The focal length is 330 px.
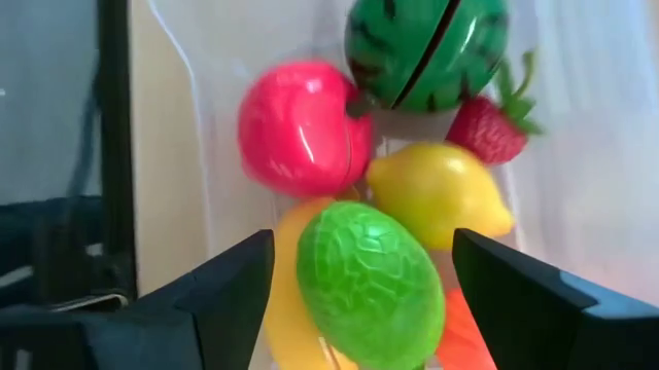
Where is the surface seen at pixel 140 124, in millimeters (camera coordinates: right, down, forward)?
(-118, -37, 203)

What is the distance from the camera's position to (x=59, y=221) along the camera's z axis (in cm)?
17.2

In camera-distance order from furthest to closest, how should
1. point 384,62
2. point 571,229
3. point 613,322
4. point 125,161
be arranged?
point 125,161
point 571,229
point 384,62
point 613,322

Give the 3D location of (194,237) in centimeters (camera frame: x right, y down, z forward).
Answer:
(-8.1, 3.0, 19.3)

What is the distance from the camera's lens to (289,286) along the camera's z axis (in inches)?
5.43

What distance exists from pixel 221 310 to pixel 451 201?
0.092 m

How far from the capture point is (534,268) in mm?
75

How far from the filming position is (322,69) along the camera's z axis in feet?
0.465

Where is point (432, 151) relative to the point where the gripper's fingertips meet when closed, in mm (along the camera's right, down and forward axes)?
(29, -32, 24)

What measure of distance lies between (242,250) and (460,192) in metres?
0.084

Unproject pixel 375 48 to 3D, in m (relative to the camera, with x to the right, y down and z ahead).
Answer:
(0.016, -0.053, 0.129)

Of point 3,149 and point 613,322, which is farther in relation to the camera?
point 3,149

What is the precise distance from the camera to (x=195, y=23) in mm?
209

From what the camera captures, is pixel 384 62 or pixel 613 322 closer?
pixel 613 322

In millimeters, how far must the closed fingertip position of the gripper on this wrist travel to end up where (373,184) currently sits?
40

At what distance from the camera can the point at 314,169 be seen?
13.4 centimetres

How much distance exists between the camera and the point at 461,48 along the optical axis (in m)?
0.122

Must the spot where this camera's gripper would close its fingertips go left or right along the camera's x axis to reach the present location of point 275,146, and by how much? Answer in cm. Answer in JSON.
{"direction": "left", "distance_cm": 3.3}

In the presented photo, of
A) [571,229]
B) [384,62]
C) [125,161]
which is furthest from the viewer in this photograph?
[125,161]

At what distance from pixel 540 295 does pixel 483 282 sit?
0.021m

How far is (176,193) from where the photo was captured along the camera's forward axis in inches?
7.76

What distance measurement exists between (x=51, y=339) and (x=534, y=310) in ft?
0.262

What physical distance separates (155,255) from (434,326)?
160 millimetres

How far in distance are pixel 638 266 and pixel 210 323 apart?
20.0 cm

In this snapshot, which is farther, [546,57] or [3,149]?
[3,149]

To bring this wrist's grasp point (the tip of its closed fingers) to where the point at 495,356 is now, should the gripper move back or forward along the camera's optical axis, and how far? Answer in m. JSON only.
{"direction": "back", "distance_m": 0.025}

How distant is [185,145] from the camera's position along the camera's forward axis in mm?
200
